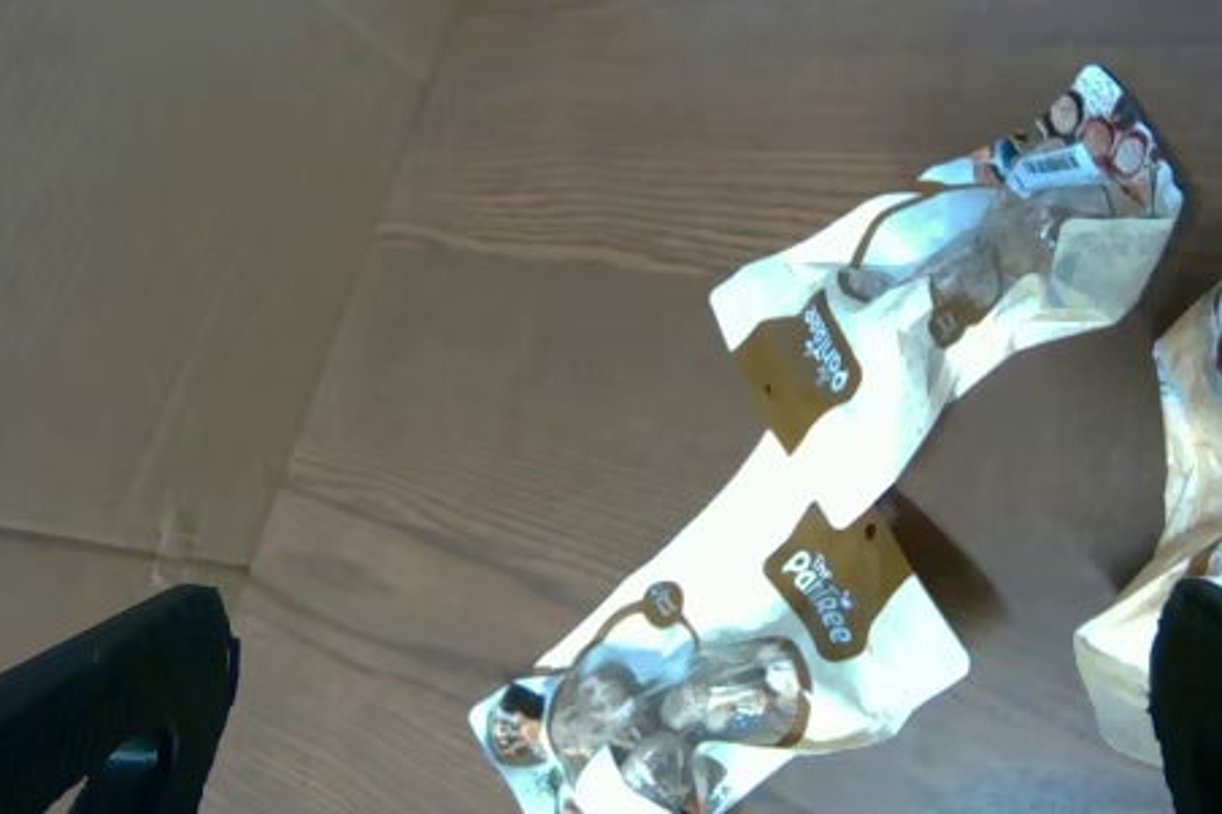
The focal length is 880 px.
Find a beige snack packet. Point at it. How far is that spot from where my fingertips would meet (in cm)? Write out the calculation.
Where the fingertips would meet: at (638, 639), depth: about 9.5 cm
Beige snack packet: at (980, 263), depth: about 39.7 cm
Ahead = object depth - fingertip depth = 39.7 - 9.5 = 30.2 cm
Right of the fingertips: about 15.1 cm
Down from the fingertips: about -6.3 cm
Distance = sqrt(ahead^2 + right^2 + down^2) = sqrt(30.2^2 + 15.1^2 + (-6.3)^2) = 34.3 cm
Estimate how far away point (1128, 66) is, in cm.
43.1
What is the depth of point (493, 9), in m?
0.690
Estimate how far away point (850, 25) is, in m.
0.520
